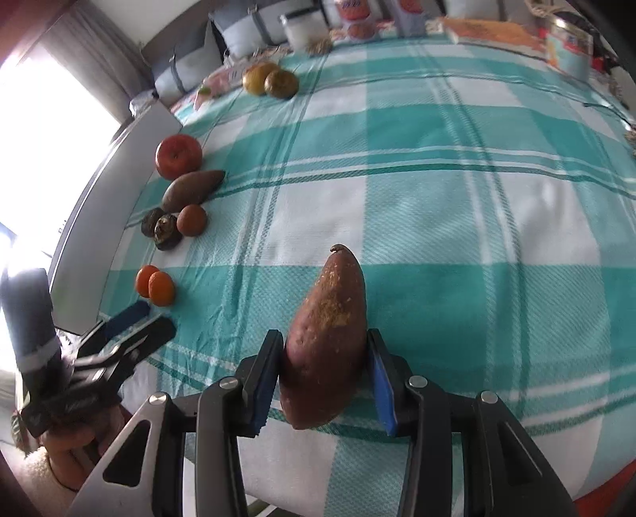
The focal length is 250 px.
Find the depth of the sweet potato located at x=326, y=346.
about 9.7 centimeters
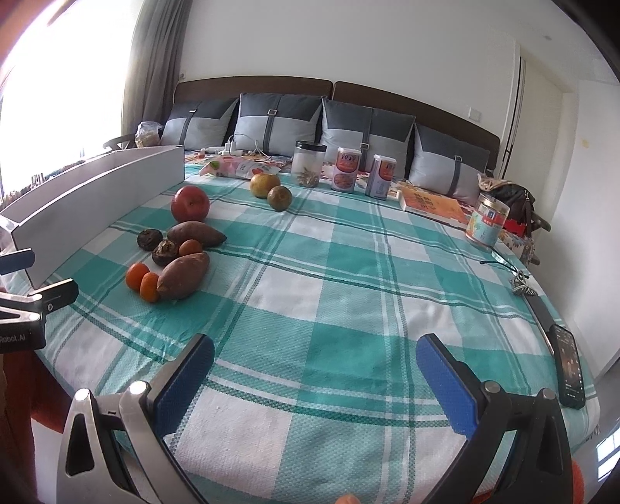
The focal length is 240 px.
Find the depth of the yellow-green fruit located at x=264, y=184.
about 47.8 centimeters
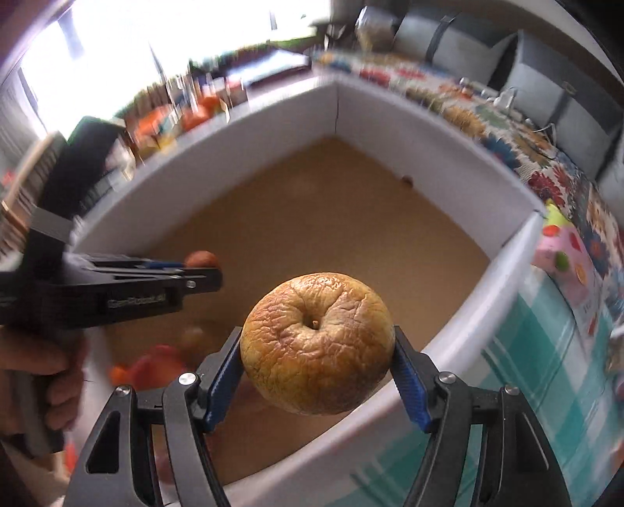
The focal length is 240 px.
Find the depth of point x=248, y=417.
about 17.6 centimeters
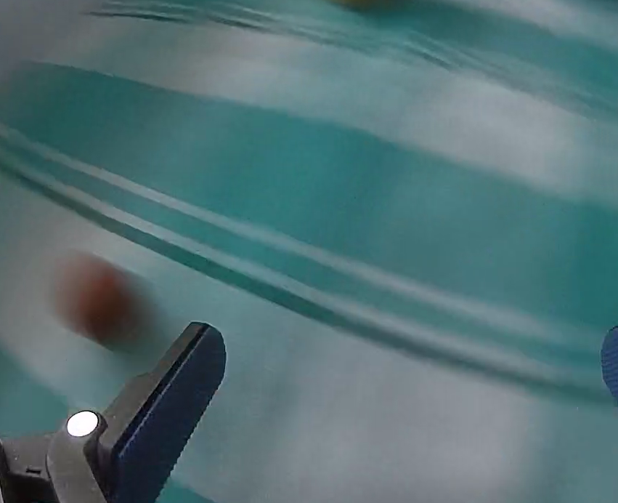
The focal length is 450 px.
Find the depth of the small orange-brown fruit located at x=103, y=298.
about 15.3 centimeters
